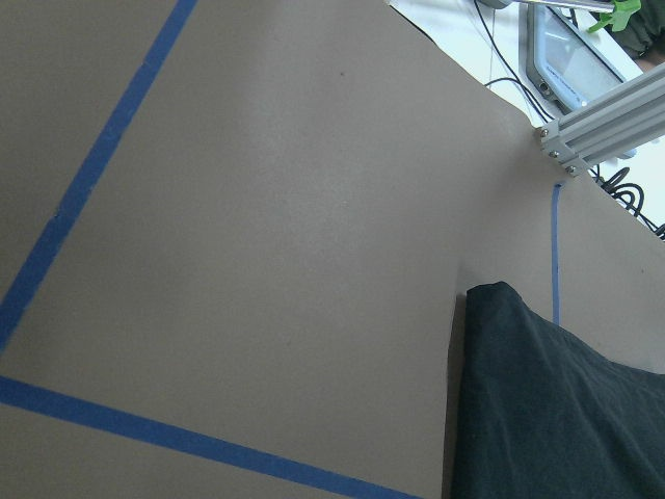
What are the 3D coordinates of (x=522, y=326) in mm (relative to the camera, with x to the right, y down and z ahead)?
(144, 57, 369)

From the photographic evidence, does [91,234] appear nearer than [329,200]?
Yes

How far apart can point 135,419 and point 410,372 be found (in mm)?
180

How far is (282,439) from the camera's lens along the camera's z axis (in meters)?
0.26

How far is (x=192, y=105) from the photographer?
29.4 cm

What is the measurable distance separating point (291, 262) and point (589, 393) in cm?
28.2

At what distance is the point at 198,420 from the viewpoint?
24.1 cm

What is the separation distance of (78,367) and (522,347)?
0.975 feet

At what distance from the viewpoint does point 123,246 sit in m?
0.24

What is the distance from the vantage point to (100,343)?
8.90 inches

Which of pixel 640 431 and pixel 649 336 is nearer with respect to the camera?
pixel 640 431

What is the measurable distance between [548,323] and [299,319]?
23.1 cm

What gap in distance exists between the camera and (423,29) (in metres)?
0.67

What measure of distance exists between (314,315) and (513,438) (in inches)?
6.90

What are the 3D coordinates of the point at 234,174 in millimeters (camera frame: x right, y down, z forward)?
(-61, -48, 297)

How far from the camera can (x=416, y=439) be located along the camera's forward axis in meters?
0.32

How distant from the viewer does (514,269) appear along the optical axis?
1.435 feet

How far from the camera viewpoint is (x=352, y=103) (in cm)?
37.8

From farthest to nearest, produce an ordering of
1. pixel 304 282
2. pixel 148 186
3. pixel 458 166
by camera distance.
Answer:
pixel 458 166, pixel 304 282, pixel 148 186

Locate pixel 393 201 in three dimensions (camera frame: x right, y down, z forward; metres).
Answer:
(0.046, -0.039, 0.372)

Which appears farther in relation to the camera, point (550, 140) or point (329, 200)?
point (550, 140)

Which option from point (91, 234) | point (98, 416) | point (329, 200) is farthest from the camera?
point (329, 200)

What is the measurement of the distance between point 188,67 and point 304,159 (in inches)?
3.66
